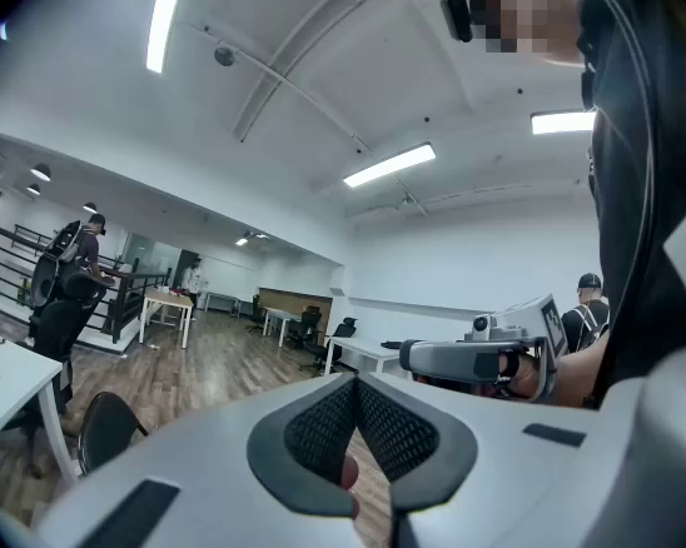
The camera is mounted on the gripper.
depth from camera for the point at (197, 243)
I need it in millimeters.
5241 mm
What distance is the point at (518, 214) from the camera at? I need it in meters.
2.023 m
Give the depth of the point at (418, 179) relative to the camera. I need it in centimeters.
262.1 cm
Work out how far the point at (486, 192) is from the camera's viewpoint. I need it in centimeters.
217.2 cm
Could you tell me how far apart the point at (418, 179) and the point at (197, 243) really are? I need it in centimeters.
643.5 cm
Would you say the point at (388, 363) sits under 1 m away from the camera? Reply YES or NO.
NO
